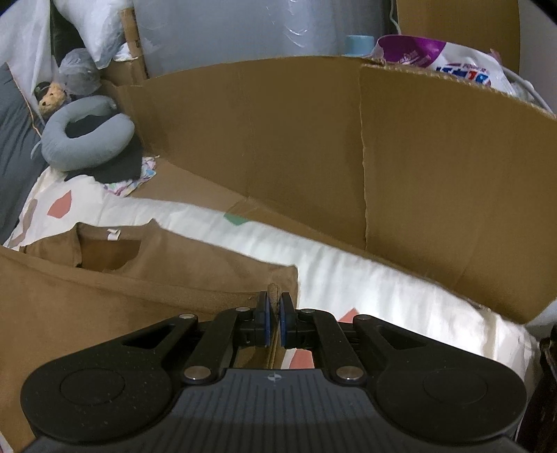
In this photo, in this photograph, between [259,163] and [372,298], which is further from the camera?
[259,163]

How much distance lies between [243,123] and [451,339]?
346mm

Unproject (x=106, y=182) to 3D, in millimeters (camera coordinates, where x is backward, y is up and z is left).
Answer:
(-471, 128, 378)

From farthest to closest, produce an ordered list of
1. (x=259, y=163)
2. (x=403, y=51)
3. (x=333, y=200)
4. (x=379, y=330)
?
(x=259, y=163), (x=333, y=200), (x=403, y=51), (x=379, y=330)

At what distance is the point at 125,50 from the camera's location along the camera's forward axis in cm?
40.9

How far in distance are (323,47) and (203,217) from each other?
29.6 centimetres

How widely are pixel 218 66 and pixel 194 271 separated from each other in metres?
0.271

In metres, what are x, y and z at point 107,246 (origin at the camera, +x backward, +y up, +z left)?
(-0.330, -0.008, 0.256)

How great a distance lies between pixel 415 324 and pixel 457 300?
0.053m

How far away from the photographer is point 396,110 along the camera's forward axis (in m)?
0.153

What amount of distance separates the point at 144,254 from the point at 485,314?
395 mm

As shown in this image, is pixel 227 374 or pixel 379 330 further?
pixel 379 330

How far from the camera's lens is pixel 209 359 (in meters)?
0.062

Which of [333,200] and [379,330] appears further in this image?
[333,200]

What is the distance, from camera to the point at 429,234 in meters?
0.212

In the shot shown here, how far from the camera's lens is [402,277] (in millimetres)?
241

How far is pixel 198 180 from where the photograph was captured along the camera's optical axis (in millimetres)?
496

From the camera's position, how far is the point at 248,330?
9.1cm

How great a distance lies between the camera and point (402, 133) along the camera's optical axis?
0.539 ft

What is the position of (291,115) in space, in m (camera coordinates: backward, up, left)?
(-0.258, 0.136, -0.015)

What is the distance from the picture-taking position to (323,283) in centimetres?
25.5

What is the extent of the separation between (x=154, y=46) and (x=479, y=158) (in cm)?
60.0

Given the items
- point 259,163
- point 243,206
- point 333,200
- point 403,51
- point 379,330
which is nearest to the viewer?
point 379,330
